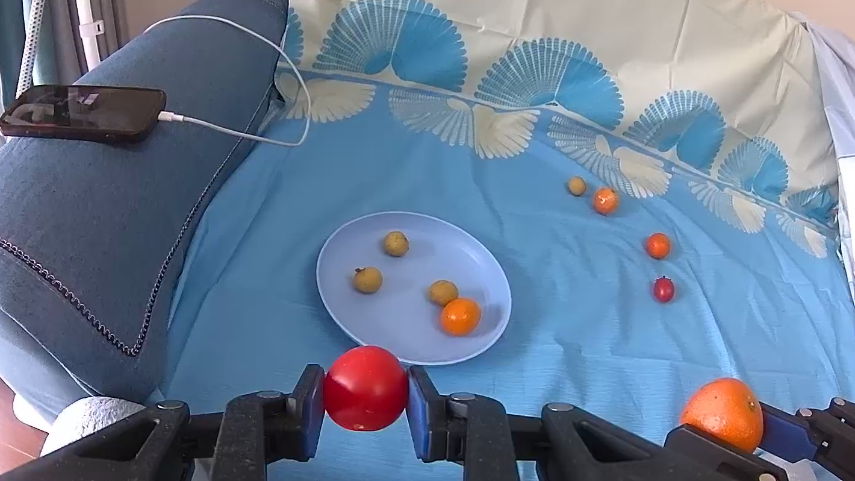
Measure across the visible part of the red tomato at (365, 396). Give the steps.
Physical size ≈ 2.8 cm
Edge pixels: (365, 346), (365, 431)
Size in pixels = 431 − 346 = 85 px
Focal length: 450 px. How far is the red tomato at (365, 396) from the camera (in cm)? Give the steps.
Distance = focal length × physical size / size in pixels = 450 × 2.8 / 85 = 14.8 cm
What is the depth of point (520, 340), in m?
0.43
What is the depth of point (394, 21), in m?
0.66
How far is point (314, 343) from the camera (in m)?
0.40
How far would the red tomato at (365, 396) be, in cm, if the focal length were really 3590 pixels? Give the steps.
Distance = focal length × physical size / size in pixels = 3590 × 2.8 / 85 = 118.3 cm
